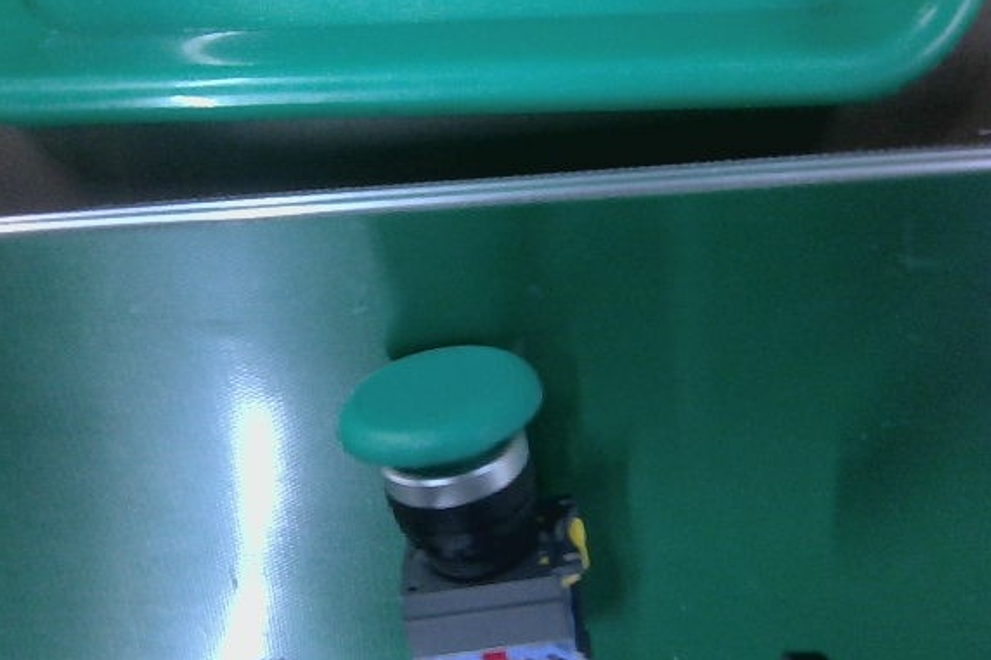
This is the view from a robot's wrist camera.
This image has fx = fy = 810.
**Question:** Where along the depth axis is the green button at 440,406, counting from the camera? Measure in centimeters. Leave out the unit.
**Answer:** 14.8

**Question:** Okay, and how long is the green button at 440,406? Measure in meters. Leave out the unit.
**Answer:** 0.039

